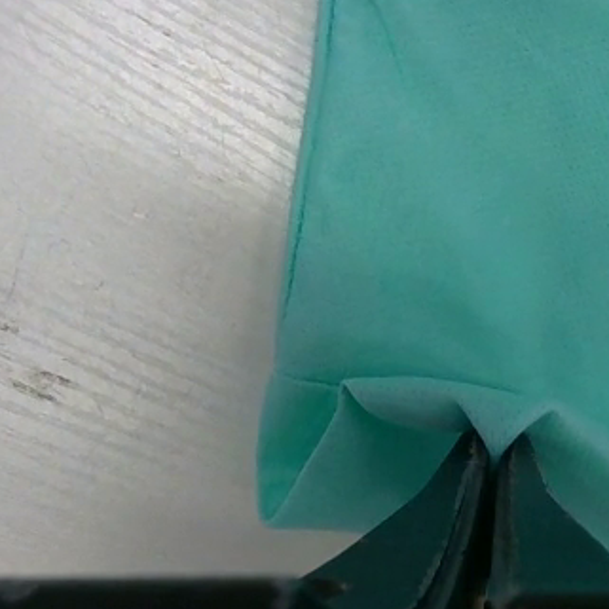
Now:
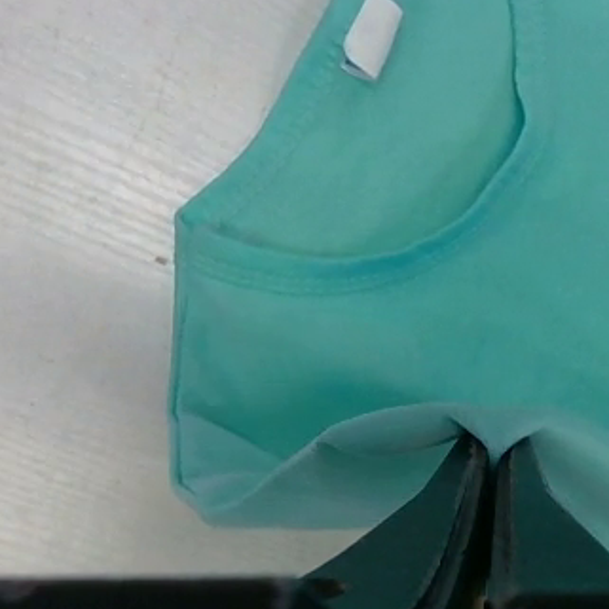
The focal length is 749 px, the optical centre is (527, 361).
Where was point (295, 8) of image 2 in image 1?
out of view
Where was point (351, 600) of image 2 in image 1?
on the gripper
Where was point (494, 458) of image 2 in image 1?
on the gripper
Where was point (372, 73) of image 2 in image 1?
out of view
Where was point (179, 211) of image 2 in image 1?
out of view
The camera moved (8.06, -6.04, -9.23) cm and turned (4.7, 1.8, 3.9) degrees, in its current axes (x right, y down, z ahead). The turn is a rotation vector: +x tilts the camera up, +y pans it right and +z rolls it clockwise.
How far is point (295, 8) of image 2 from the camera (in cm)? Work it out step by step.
Match in image 1: out of view, so can't triangulate
Estimated depth ≈ 25.5 cm
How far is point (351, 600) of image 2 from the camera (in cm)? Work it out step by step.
Match in image 1: it moves with the camera, so can't triangulate
Estimated depth ≈ 7.0 cm
